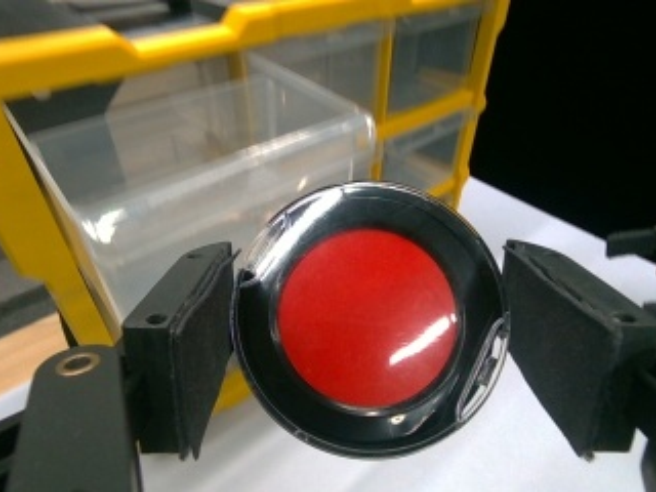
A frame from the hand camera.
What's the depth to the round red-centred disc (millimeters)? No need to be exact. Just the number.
84
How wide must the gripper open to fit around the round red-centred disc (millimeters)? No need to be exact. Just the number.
33
